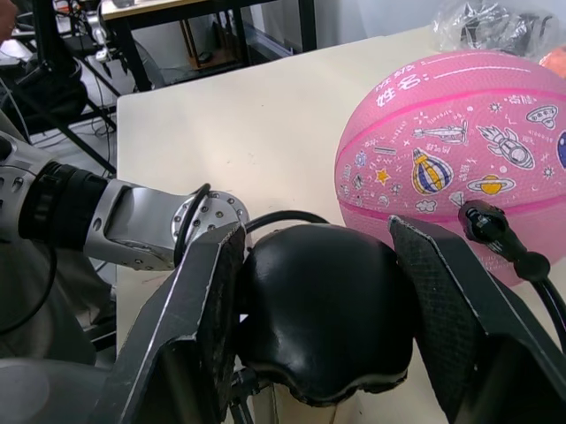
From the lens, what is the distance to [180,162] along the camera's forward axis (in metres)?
0.476

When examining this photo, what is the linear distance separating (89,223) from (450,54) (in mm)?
279

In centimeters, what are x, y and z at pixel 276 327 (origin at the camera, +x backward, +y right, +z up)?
(-7.2, -0.1, -2.4)

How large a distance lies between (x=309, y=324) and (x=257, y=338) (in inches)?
0.46

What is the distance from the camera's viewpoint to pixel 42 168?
0.233 metres

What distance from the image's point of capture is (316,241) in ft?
0.289

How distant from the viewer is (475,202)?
0.620ft

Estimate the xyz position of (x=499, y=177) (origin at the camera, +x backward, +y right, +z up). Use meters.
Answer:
(-0.191, 0.120, 0.019)

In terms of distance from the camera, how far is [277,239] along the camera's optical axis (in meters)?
0.094

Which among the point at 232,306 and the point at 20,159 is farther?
the point at 20,159

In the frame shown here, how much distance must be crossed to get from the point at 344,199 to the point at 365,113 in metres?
0.064

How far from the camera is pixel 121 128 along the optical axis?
1.911 feet

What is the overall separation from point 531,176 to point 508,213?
0.023m

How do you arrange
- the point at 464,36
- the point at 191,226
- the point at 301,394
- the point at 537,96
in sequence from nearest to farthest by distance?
the point at 301,394 < the point at 537,96 < the point at 191,226 < the point at 464,36

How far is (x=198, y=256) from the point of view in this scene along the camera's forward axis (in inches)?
2.91

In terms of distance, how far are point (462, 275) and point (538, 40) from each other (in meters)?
0.681

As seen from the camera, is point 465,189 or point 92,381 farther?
point 92,381

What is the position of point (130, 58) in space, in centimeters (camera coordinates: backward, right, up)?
(-130.4, -58.1, 58.2)

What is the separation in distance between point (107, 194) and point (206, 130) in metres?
0.314

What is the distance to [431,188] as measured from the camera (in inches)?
7.97

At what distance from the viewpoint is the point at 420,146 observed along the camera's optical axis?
204mm

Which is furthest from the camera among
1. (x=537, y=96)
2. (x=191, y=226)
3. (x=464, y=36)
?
(x=464, y=36)

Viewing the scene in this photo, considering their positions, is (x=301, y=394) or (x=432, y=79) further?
(x=432, y=79)
